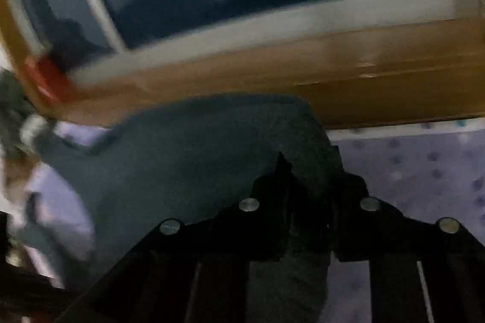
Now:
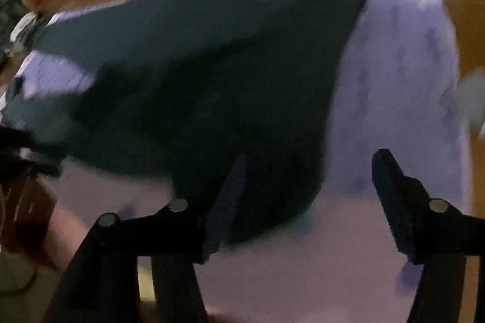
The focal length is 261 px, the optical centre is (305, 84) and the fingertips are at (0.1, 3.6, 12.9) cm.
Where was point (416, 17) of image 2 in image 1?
[460, 162]
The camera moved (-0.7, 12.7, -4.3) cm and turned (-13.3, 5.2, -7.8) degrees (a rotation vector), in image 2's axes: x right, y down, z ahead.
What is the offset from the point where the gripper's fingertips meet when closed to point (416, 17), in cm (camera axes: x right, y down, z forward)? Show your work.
Same point in image 1: (460, 162)
Lens distortion: too large to triangulate
Depth ≈ 29.5 cm
Right of the camera ≈ 13.8 cm
Down from the camera ≈ -8.3 cm
Offset = (right, down, depth) - fingertips = (13.8, -8.3, 29.5) - (0.1, 3.6, 12.9) = (13.7, -11.9, 16.6) cm
Between the fingers? no
